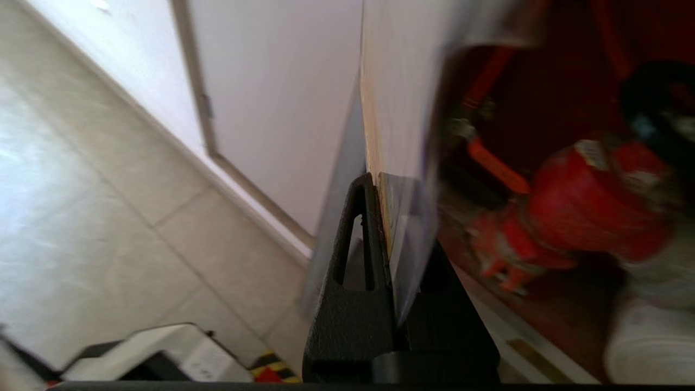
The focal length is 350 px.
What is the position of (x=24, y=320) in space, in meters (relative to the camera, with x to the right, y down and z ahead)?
(-1.076, 0.409, 1.163)

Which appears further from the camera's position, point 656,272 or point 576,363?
point 576,363

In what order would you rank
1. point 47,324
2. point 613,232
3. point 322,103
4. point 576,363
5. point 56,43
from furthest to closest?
point 56,43
point 47,324
point 322,103
point 576,363
point 613,232

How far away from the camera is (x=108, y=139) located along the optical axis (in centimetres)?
153.4

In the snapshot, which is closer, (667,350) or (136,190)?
(667,350)

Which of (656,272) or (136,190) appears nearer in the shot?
(656,272)

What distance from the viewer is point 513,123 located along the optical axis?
1.407ft

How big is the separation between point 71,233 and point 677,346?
1.672 metres

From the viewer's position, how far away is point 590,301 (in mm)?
451

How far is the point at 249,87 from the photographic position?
35.72 inches

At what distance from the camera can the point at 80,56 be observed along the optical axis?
1701 millimetres

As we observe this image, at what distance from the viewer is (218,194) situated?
4.888 ft

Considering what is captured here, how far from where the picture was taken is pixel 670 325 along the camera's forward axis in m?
0.342

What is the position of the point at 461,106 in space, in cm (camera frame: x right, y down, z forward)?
(11.4, -9.2, 36.3)

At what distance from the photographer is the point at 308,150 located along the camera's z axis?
915 mm

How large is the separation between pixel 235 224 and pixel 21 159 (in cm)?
91.0

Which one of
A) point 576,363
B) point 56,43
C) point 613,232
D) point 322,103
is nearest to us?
point 613,232

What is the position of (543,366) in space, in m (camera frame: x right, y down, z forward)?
(0.228, 0.200, 0.415)

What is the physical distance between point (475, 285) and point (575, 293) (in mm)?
136

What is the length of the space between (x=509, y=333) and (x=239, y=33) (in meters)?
0.777

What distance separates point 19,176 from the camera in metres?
1.394

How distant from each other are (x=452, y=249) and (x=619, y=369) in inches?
8.42

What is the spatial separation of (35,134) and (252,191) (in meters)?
1.014
